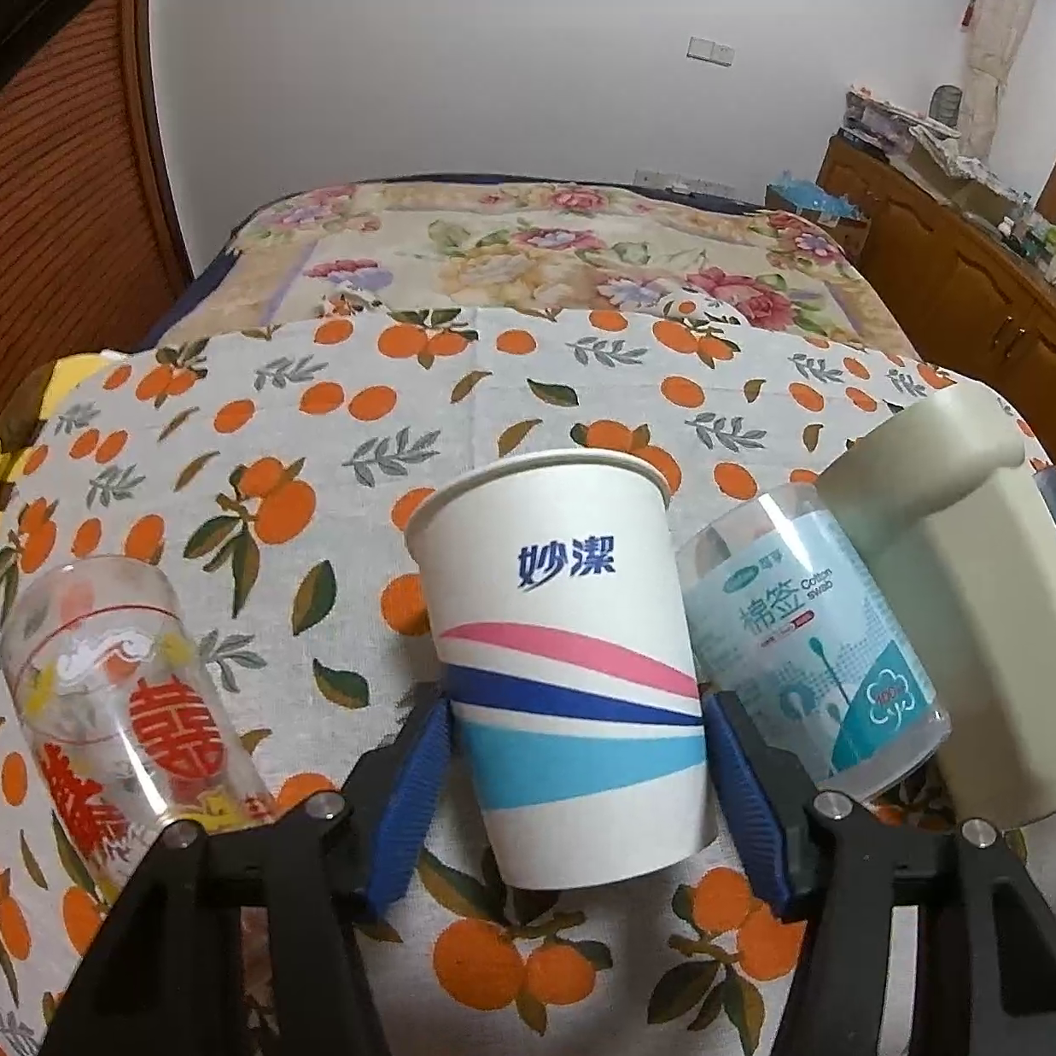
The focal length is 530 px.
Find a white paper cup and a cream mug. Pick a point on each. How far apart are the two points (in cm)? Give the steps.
White paper cup: pixel (568, 667), depth ≈ 9.4 cm
Cream mug: pixel (978, 615), depth ≈ 11.4 cm
Offset in the image plane ≈ 11.2 cm
Depth offset = 11.4 - 9.4 = 2.0 cm
Straight-line distance = √(offset in the image plane² + depth offset²) = √(11.2² + 2.0²) = 11.4 cm
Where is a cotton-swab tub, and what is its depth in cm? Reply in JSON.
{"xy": [816, 650], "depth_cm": 11.0}
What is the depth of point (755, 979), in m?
0.113
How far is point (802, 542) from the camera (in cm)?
12.2
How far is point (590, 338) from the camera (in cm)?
23.8
